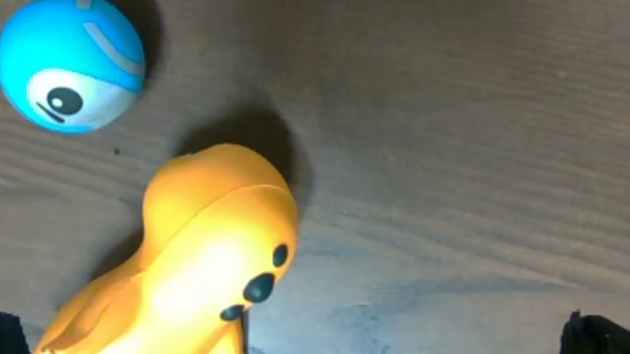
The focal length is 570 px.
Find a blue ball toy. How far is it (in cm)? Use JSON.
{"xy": [69, 62], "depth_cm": 21.6}
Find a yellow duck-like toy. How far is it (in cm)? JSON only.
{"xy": [152, 321], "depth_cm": 20.9}
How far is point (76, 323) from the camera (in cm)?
20.4
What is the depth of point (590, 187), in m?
0.269
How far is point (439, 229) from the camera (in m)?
0.271
